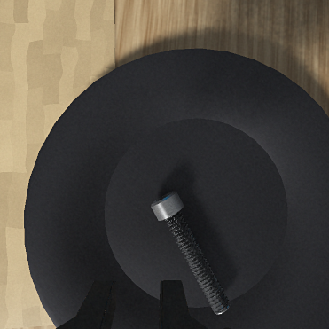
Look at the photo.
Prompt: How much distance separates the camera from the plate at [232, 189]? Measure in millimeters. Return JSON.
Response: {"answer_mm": 195}

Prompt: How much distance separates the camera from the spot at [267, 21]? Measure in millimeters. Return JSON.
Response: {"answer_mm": 200}

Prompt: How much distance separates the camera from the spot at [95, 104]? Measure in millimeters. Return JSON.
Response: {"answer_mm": 184}

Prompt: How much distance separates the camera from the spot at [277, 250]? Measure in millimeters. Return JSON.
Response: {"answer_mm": 195}

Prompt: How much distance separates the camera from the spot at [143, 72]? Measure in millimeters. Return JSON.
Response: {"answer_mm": 184}

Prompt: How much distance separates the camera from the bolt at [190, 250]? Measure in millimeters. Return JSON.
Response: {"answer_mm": 181}

